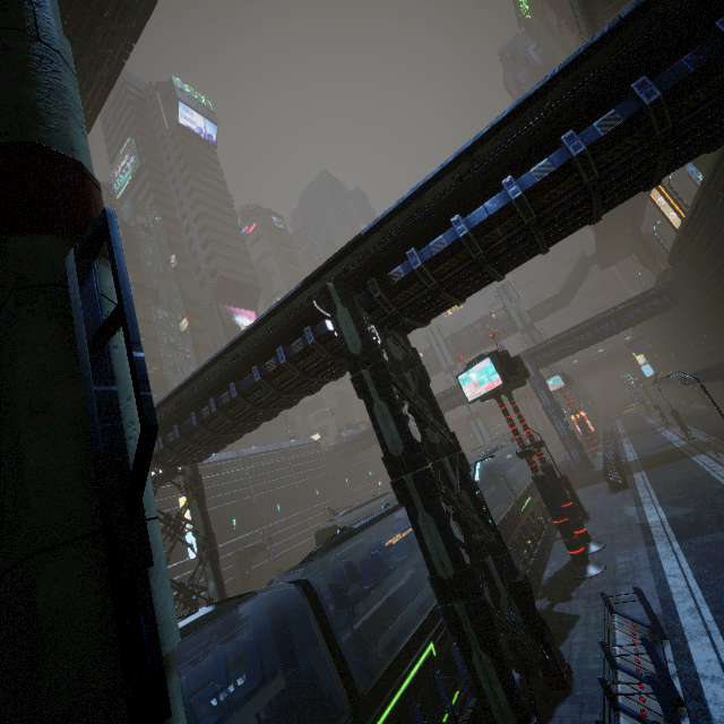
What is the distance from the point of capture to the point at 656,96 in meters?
6.71

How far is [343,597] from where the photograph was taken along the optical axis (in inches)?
376

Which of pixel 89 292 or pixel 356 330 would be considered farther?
pixel 356 330

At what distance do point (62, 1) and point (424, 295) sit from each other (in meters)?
19.5

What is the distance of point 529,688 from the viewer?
26.8 feet

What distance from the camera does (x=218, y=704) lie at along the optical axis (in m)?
7.54

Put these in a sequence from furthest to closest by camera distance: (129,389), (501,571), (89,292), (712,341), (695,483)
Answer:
(712,341) → (695,483) → (501,571) → (129,389) → (89,292)

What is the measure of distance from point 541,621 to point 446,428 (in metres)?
5.58

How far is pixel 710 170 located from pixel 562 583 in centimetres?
1994

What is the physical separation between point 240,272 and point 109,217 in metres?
66.6

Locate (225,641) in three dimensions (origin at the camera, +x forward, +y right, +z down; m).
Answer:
(16.80, -6.33, 12.99)

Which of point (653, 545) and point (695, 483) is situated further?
point (695, 483)

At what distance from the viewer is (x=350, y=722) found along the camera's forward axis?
7500mm

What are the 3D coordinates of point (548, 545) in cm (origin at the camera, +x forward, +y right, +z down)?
(1797, 924, 912)

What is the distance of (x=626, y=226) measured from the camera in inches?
1802

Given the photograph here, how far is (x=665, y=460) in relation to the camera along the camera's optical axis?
25.8 meters

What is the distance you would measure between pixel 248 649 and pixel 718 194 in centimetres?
2602

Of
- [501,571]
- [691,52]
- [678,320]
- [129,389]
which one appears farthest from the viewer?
[678,320]

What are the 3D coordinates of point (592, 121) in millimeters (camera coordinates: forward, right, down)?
(7594, 4829, -5043)

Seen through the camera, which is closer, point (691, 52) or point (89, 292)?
point (89, 292)

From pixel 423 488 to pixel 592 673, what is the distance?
635cm

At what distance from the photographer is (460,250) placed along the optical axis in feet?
29.7

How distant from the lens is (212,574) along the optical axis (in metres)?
17.3
